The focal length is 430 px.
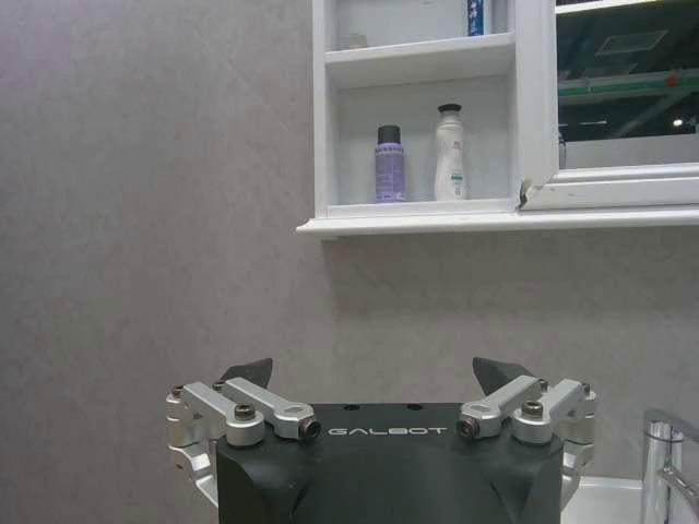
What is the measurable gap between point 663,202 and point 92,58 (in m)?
0.970

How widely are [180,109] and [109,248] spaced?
29.0 centimetres

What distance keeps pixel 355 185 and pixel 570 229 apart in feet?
1.101

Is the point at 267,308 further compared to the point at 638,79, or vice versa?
the point at 267,308

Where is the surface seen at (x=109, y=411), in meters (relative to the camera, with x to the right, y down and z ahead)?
(-0.458, 0.270, 0.794)

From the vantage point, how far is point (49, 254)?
82.0cm

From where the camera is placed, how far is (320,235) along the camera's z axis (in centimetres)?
60.4

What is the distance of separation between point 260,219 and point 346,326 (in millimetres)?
236

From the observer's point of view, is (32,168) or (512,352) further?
(32,168)

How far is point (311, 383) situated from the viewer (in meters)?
0.716

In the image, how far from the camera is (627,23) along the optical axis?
21.43 inches

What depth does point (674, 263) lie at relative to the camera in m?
0.605

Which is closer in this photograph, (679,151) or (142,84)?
(679,151)

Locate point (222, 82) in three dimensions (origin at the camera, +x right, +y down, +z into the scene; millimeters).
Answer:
(-230, -328, 746)

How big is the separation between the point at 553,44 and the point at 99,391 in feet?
3.069

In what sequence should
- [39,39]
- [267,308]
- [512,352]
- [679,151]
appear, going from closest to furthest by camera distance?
1. [679,151]
2. [512,352]
3. [267,308]
4. [39,39]

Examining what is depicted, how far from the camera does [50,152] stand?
818mm

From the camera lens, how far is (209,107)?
752 mm

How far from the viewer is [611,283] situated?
2.040ft

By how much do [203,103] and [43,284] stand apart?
476 mm

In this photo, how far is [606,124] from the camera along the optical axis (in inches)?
21.97

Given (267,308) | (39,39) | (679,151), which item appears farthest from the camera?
(39,39)

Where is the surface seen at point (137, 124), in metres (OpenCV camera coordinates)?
(-0.399, -0.265, 0.780)
